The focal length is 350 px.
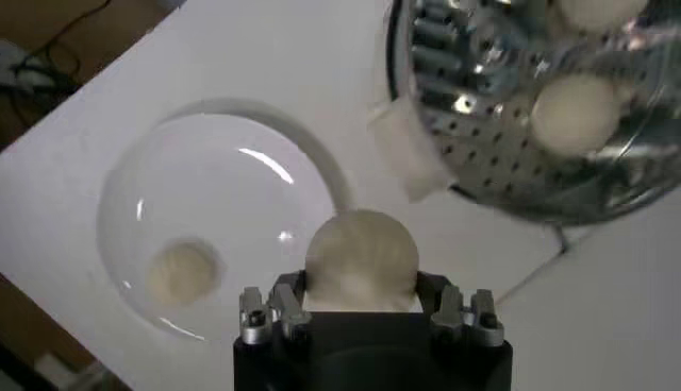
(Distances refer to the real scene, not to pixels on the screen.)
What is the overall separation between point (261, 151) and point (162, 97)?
0.145m

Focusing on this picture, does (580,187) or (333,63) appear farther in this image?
(333,63)

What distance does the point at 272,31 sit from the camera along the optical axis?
1.469 ft

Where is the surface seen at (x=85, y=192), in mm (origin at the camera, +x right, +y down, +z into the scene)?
(-347, -6, 463)

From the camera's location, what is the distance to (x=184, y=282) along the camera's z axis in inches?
18.45

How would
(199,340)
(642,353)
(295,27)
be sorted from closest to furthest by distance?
1. (295,27)
2. (199,340)
3. (642,353)

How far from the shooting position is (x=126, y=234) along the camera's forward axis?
466 mm

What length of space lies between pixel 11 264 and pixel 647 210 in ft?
2.963

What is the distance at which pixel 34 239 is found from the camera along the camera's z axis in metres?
0.467

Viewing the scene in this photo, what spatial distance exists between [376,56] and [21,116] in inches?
43.24

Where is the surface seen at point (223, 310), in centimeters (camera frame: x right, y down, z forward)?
(-17.6, 16.7, 50.8)

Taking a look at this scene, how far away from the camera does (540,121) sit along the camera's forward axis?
1.092 feet

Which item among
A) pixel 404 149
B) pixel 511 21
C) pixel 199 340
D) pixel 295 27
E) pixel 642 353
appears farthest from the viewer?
pixel 642 353

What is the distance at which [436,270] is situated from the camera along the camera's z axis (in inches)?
20.89

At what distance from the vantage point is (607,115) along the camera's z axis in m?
0.305

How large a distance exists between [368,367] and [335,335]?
0.085ft

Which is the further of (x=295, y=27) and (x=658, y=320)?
(x=658, y=320)

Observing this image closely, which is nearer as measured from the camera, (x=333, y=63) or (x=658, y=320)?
(x=333, y=63)

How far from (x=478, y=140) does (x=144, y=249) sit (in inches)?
17.70

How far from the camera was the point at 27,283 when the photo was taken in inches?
18.82

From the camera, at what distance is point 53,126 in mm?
443

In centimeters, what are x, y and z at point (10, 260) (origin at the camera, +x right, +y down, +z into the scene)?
(-45.4, 8.7, 47.0)

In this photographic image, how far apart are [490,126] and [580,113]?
7.6 centimetres
